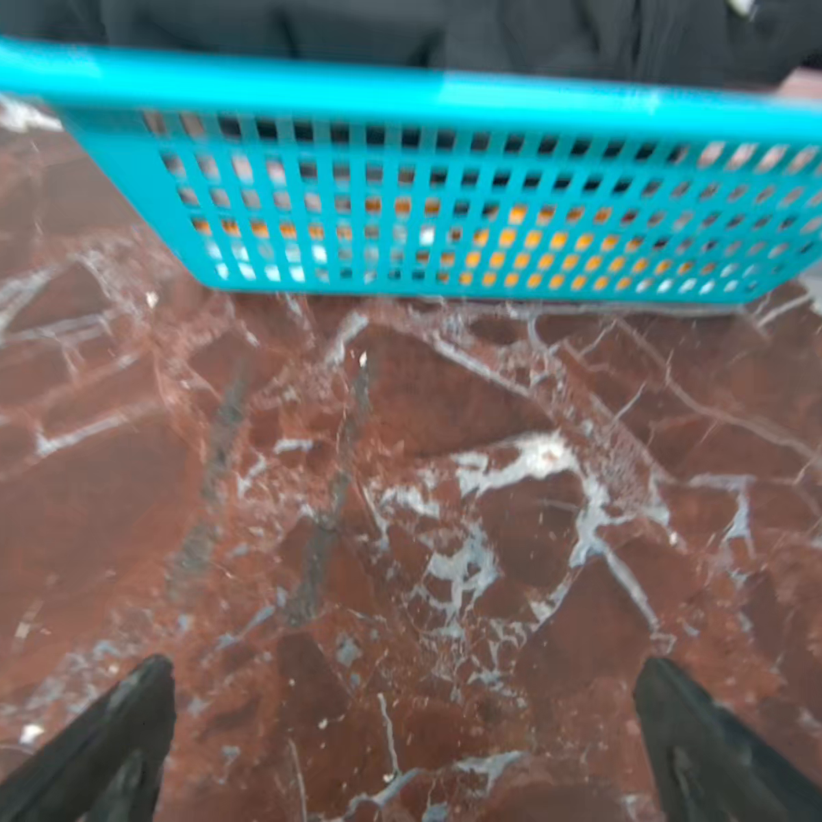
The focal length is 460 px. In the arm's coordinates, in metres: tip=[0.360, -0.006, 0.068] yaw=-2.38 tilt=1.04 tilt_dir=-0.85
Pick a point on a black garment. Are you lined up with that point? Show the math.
Black garment: at (638, 41)
Where the gripper would land if lowered vertically: (384, 695)
Gap right in the picture ≈ 0.082 m
Gap up in the picture ≈ 0.177 m
Picture right, in the arm's axes = (cos(yaw), sin(yaw)) = (cos(-2.38), sin(-2.38)) = (-0.724, -0.690)
Picture up, in the arm's axes = (-sin(yaw), cos(yaw)) = (0.690, -0.724)
Move = gap right × picture right + gap up × picture up = 0.082 × (-0.724, -0.690) + 0.177 × (0.690, -0.724) = (0.063, -0.185) m
Goal = tip + move = (0.360, -0.006) + (0.063, -0.185) = (0.423, -0.191) m
Length of the move = √(0.063² + (-0.185)²) = 0.195 m
Lined up (within 0.02 m)? 0.195 ≥ 0.02, so no
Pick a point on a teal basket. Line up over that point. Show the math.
Teal basket: at (318, 178)
Where the gripper would land if lowered vertically: (384, 695)
Gap right in the picture ≈ -0.026 m
Gap up in the picture ≈ 0.134 m
Picture right, in the arm's axes = (cos(yaw), sin(yaw)) = (cos(-2.38), sin(-2.38)) = (-0.724, -0.690)
Picture up, in the arm's axes = (-sin(yaw), cos(yaw)) = (0.690, -0.724)
Move = gap right × picture right + gap up × picture up = -0.026 × (-0.724, -0.690) + 0.134 × (0.690, -0.724) = (0.111, -0.079) m
Goal = tip + move = (0.360, -0.006) + (0.111, -0.079) = (0.471, -0.085) m
Length of the move = √(0.111² + (-0.079)²) = 0.136 m
Lined up to begin with (within 0.02 m)? 0.136 ≥ 0.02, so no
